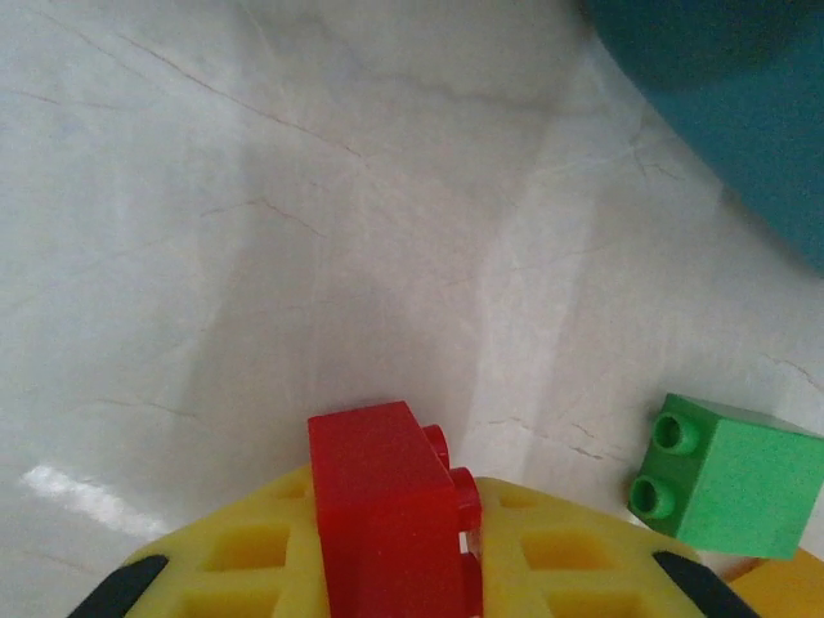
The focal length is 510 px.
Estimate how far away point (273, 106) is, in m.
0.088
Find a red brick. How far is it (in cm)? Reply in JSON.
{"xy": [386, 516], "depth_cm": 6.8}
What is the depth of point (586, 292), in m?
0.111
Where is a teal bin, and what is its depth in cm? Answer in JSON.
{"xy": [733, 103], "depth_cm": 8.2}
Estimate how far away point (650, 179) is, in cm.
11.0
